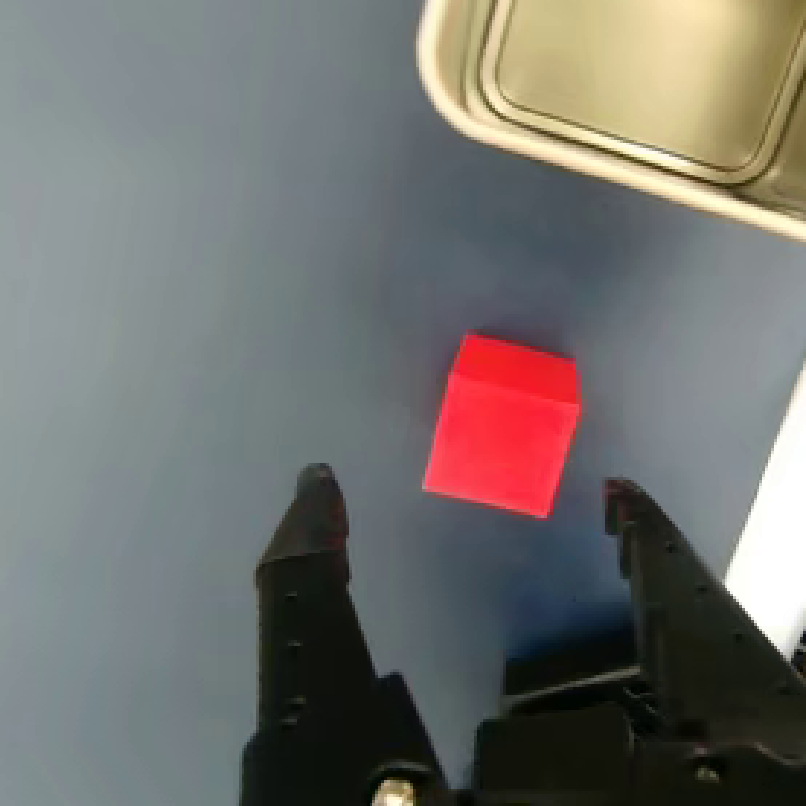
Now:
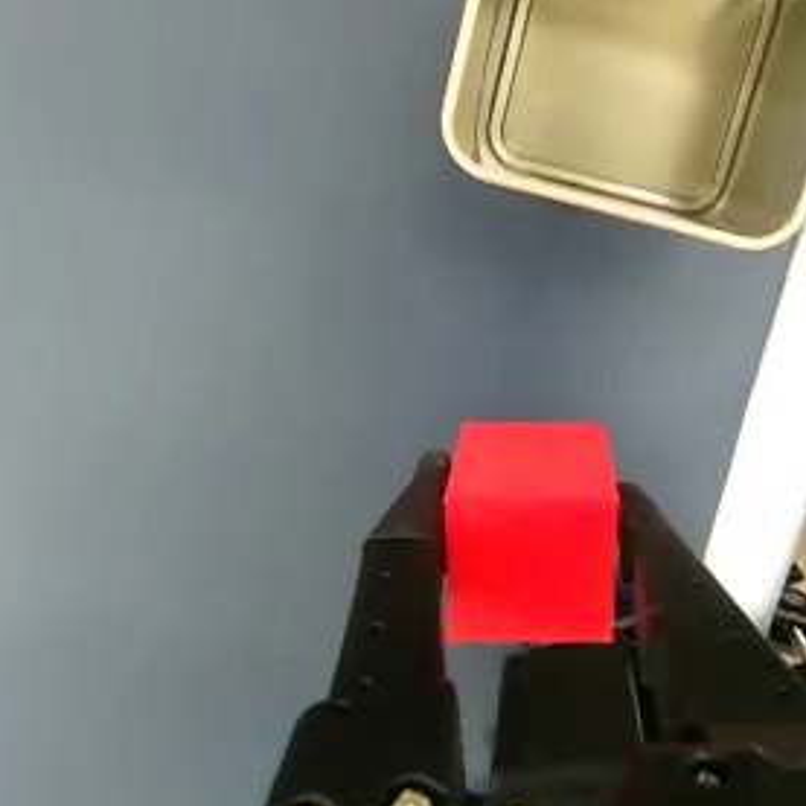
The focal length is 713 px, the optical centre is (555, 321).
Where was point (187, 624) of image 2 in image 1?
[116, 650]
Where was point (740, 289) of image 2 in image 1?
[780, 285]
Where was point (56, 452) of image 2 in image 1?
out of view
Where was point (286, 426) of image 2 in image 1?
[229, 428]
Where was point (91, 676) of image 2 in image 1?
[5, 707]
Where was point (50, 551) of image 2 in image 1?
out of view
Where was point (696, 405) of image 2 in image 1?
[713, 410]
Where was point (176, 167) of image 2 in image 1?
[86, 111]
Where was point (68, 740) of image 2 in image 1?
out of view
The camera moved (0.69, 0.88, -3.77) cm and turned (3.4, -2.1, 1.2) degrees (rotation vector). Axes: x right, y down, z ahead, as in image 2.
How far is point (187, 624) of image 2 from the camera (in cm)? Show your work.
Match in image 1: (116, 650)
Lens distortion: small
With the camera's turn undone = (116, 650) rotated by (-3.4, 2.1, -1.2) degrees = (146, 704)
Shift in y = 704 - 624 = 80 px
Pixels from centre = 704 - 321 = 383 px
Depth = (focal length · move down - pixels from centre · move ahead) / shift = (713 · 0.88 - 383 · (-3.77)) / 80 = (627.44 - (-1443.91)) / 80 = 2071.35 / 80 = 25.9 cm
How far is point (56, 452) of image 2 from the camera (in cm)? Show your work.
Match in image 1: out of view, so can't triangulate
Estimated depth ≈ 24.3 cm
